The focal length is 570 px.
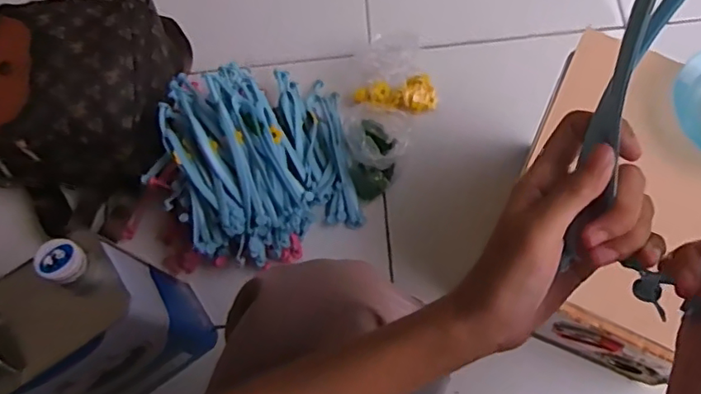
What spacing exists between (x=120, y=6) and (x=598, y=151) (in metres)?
0.698

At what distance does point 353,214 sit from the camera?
30.47 inches

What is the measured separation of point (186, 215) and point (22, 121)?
226 mm

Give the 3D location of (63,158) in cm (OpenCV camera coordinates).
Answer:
(-36.2, -4.9, 75.0)

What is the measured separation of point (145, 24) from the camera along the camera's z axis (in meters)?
0.782

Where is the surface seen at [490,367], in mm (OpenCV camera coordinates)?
(171, 209, 685)

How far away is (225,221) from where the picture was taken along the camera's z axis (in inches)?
27.19

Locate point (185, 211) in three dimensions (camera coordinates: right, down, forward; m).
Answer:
(-0.208, 0.019, 0.741)

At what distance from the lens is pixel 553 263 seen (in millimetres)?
260

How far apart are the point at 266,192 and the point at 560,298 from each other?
1.541 ft

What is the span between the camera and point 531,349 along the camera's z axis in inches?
26.92

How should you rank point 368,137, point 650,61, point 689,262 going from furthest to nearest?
point 368,137 → point 650,61 → point 689,262

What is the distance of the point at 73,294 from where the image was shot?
1.791ft

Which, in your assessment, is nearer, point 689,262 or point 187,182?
point 689,262

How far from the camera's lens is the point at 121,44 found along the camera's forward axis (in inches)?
29.55

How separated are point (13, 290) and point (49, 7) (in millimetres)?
398

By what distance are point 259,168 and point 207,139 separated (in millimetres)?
74

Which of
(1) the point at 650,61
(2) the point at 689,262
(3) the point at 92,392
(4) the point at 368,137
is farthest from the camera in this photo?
(4) the point at 368,137

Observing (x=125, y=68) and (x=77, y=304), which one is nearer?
(x=77, y=304)

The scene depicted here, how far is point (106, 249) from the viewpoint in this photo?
567 mm

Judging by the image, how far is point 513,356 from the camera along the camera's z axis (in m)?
0.685

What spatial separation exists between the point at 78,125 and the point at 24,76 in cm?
9.8

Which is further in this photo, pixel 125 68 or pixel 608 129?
pixel 125 68
